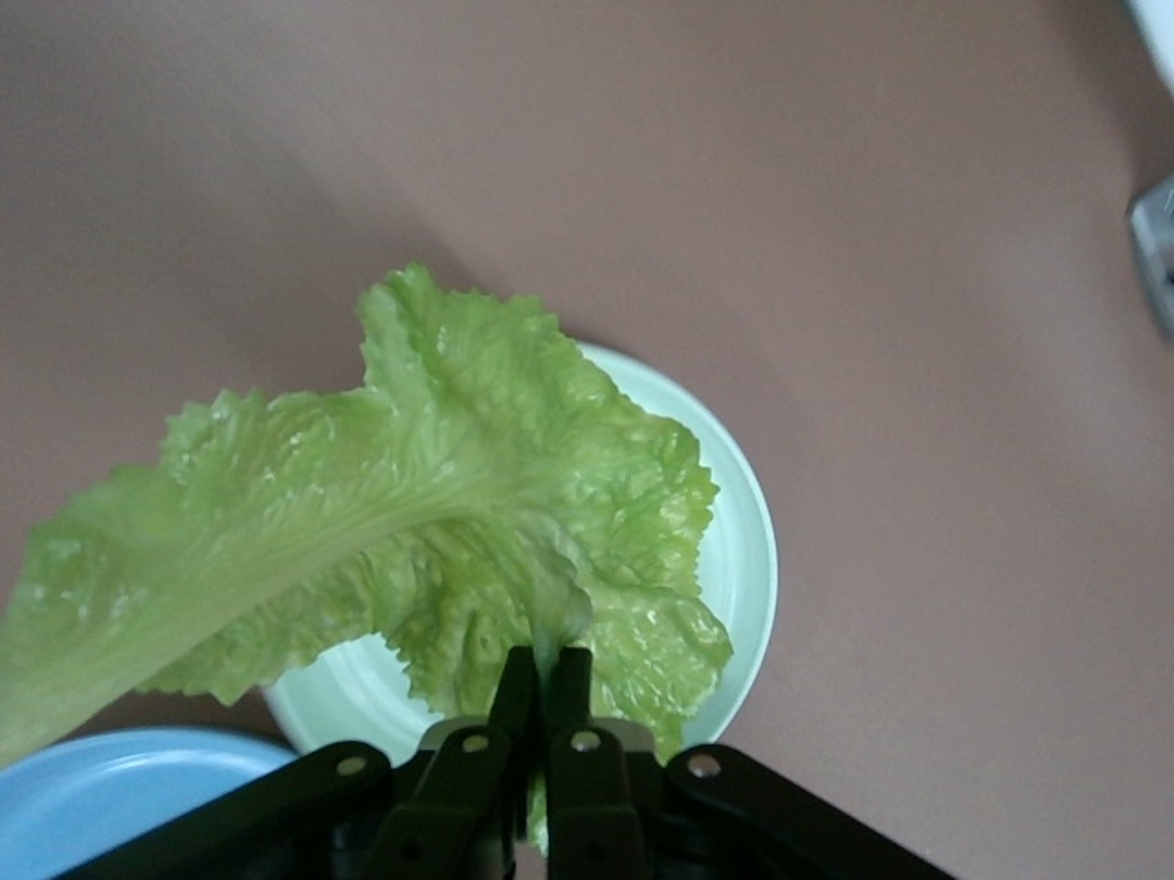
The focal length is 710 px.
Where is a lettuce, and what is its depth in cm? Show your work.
Location: (466, 505)
Edges: (51, 519), (710, 503)
Size in pixels = sqrt((710 - 51)^2 + (519 - 503)^2) = 659 px
Real size: about 13.7 cm
Distance from the camera = focal length * real size / size in pixels = 710 * 13.7 / 659 = 14.8 cm
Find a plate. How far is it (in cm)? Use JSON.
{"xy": [349, 695], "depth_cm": 27.2}
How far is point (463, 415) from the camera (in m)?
0.150
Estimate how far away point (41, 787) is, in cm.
25.2
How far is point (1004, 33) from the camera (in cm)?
29.7
